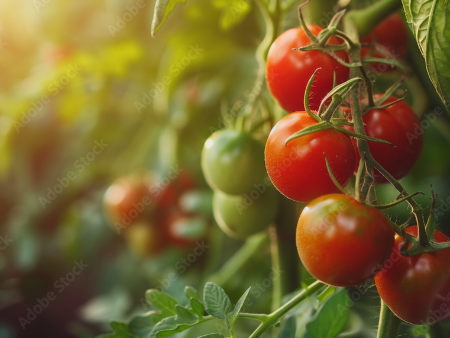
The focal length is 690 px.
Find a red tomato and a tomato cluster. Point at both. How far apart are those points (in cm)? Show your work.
Red tomato: pixel (423, 282), depth ≈ 42.7 cm
Tomato cluster: pixel (344, 218), depth ≈ 42.2 cm
Gap across the image ≈ 6.4 cm
Depth gap = 42.7 - 42.2 = 0.5 cm
Total distance = √(gap across the image² + depth gap²) = √(6.4² + 0.5²) = 6.4 cm
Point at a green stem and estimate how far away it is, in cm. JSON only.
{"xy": [361, 129], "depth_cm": 43.3}
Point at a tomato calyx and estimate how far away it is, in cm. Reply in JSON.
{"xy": [426, 236], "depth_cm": 42.2}
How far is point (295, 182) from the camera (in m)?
0.46
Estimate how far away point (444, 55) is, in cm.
43.3
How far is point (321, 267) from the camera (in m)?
0.43
